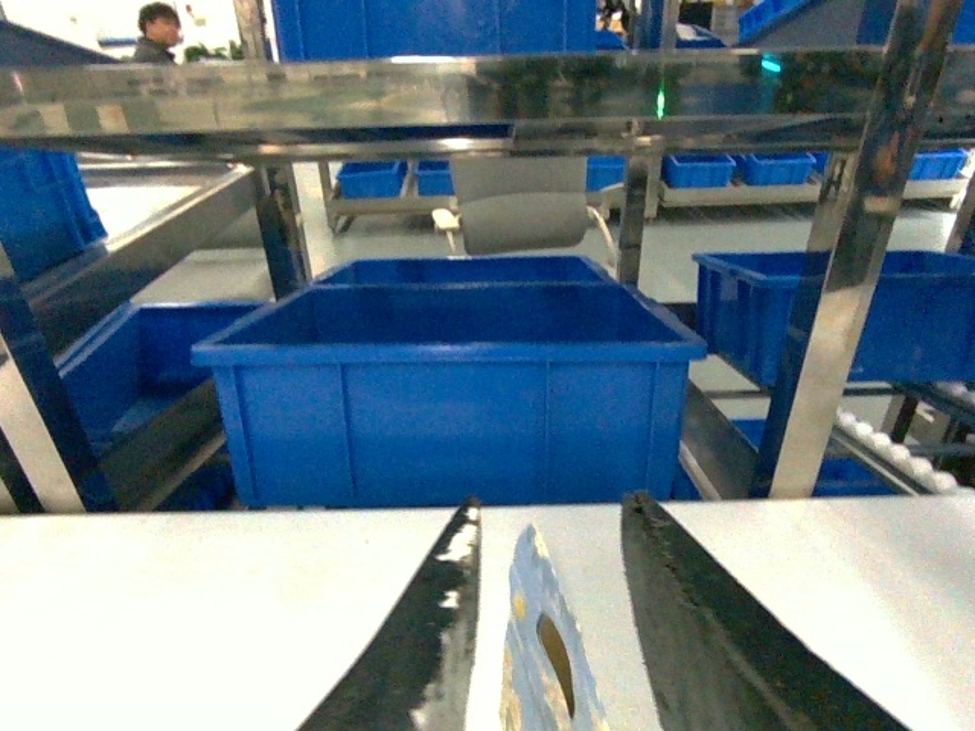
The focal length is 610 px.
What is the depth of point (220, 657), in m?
0.41
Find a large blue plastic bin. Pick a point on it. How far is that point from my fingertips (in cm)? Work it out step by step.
Where the fingertips would meet: pixel (556, 515), depth ≈ 10.0 cm
Large blue plastic bin: pixel (370, 396), depth ≈ 57.1 cm
Forward = object depth − fingertip depth = 57.1 − 10.0 = 47.1 cm
Right of the fingertips ≈ -13.2 cm
Down from the fingertips ≈ -0.4 cm
Straight-line distance = √(forward² + right² + down²) = √(47.1² + (-13.2)² + (-0.4)²) = 48.9 cm
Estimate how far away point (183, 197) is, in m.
0.93
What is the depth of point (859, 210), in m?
0.41
